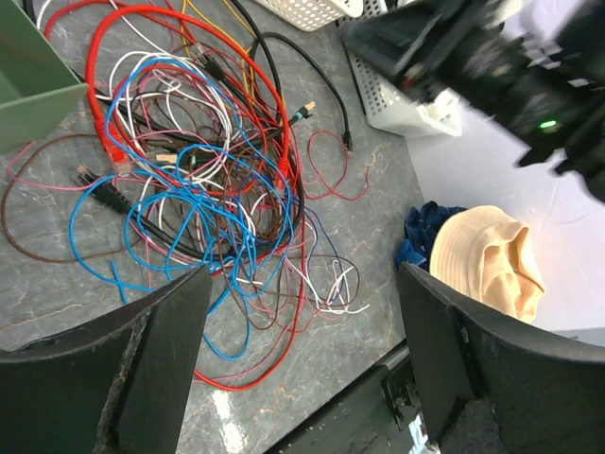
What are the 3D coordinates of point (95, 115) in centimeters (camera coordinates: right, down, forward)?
(-15.2, -8.1, 26.4)

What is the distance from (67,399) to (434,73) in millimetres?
333

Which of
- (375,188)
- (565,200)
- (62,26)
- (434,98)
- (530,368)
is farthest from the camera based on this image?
(565,200)

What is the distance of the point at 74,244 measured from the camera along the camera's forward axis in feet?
0.814

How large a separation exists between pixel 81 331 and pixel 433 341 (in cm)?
9.1

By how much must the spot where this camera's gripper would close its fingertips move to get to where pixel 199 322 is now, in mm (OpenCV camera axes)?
(-37, 15, -17)

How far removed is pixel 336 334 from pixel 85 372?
0.393m

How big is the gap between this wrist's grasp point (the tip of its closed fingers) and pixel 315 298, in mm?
283

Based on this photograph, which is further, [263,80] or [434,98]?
[263,80]

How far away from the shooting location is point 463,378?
0.087 m

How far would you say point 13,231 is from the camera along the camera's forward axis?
0.226 metres

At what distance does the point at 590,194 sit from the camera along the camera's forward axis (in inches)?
11.30

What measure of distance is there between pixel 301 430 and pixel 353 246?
0.246m

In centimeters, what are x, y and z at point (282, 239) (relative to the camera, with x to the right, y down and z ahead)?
(-2.6, 1.2, 38.3)

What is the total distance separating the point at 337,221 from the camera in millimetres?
507

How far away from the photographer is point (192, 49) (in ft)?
1.257

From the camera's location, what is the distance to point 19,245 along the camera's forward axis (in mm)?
226

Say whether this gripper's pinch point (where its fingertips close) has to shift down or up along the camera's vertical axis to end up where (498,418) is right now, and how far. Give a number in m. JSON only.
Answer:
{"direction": "down", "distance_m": 0.018}

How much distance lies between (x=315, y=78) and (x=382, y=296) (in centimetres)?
34.6

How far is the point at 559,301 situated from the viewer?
0.697 metres

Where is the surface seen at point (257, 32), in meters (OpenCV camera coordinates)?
(-0.063, -0.247, 0.464)

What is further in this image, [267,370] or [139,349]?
[267,370]

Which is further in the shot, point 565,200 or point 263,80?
point 565,200

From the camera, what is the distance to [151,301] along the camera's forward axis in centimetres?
10.3

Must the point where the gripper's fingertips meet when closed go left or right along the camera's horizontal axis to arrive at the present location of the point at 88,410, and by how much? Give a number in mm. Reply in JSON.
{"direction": "left", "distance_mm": 38}

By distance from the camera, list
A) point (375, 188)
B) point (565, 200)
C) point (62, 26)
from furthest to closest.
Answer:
point (565, 200) > point (375, 188) > point (62, 26)

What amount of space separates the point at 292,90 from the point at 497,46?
0.932 feet
